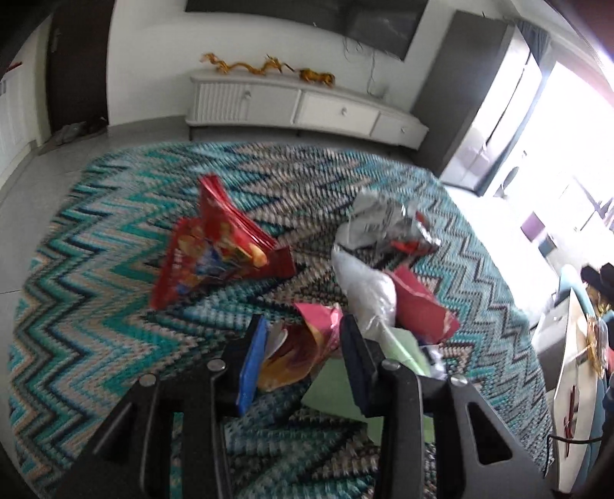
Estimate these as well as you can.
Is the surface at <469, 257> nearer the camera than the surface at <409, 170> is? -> yep
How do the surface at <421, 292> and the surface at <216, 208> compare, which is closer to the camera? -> Pretty sure it's the surface at <216, 208>.
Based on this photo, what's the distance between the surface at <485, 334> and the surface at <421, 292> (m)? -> 0.131m
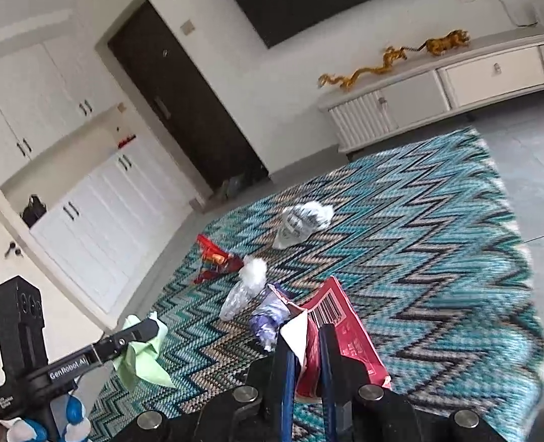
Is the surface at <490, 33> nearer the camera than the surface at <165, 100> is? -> yep
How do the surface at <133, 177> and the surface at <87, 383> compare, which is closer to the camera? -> Pretty sure it's the surface at <87, 383>.
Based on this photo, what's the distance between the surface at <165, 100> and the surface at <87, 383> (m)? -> 2.373m
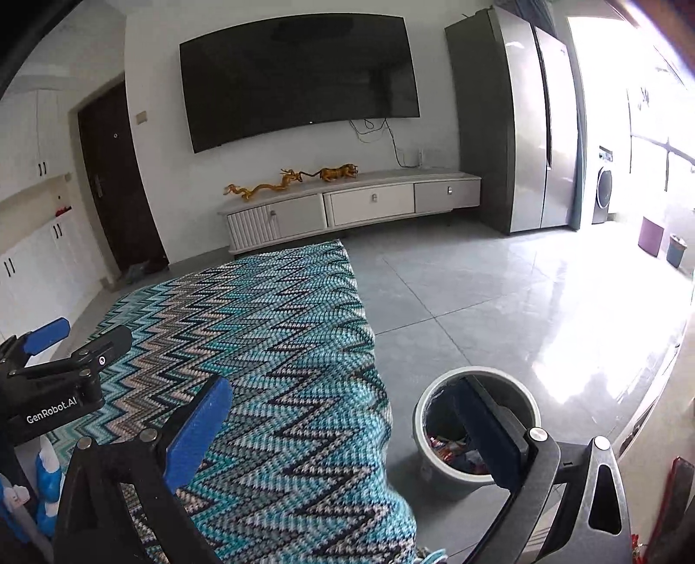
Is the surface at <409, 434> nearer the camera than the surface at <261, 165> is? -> yep
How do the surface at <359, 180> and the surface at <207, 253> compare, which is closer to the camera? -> Pretty sure it's the surface at <359, 180>.
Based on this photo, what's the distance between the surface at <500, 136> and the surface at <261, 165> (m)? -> 1.617m
